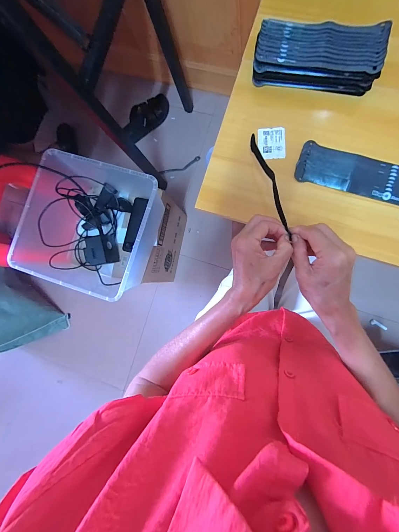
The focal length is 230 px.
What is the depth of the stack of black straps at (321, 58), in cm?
39.5
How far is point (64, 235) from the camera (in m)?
0.527
